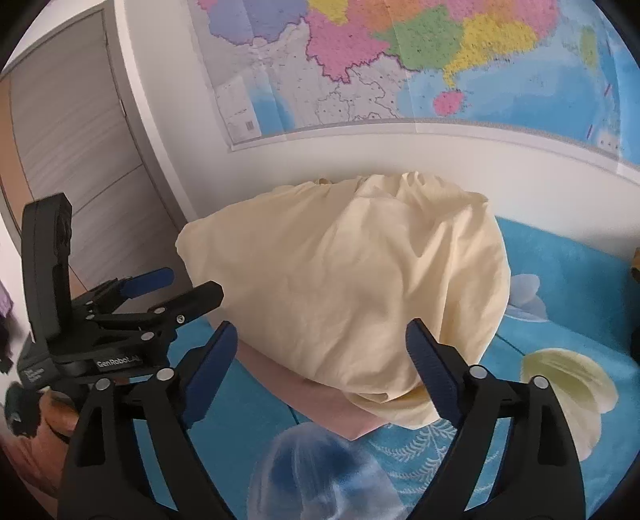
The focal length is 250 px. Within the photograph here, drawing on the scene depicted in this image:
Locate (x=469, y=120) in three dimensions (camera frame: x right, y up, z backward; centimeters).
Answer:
(14.6, 13.4, -18.1)

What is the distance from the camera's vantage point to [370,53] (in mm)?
196

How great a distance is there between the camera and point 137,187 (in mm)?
821

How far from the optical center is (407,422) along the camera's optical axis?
9.7cm

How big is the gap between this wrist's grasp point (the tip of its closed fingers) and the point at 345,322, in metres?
0.013

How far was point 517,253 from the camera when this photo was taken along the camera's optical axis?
0.680 ft

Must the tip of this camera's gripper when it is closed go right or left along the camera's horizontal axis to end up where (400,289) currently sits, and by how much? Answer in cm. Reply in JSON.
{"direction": "right", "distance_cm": 4.2}

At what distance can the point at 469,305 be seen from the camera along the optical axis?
0.357ft

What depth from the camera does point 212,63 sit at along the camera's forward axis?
35.0 centimetres

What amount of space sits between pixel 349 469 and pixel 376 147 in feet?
1.062

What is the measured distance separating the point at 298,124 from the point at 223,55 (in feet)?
0.752

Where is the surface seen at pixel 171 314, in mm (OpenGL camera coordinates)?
(-82, -32, -118)

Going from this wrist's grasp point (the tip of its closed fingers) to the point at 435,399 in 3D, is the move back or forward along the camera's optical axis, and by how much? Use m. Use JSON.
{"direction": "back", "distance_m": 0.056}

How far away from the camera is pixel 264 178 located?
49.0 centimetres

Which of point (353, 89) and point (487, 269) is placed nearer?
point (487, 269)

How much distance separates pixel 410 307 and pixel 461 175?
186 mm

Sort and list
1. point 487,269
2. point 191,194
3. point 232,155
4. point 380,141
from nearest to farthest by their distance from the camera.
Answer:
point 487,269 → point 380,141 → point 232,155 → point 191,194

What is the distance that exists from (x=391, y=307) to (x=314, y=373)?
0.056m

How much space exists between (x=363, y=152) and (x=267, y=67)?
0.682 ft

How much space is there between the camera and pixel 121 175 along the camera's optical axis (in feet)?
2.511

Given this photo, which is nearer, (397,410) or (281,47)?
(397,410)

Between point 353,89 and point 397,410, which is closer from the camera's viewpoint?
point 397,410

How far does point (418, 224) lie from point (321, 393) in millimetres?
130

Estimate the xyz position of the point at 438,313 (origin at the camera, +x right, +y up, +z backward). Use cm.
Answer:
(5.9, -2.8, -11.1)

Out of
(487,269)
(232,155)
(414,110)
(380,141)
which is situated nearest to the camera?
(487,269)

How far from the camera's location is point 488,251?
12.6cm

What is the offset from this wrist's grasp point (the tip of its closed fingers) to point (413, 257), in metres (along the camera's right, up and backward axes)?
(0.051, 0.036, -0.002)
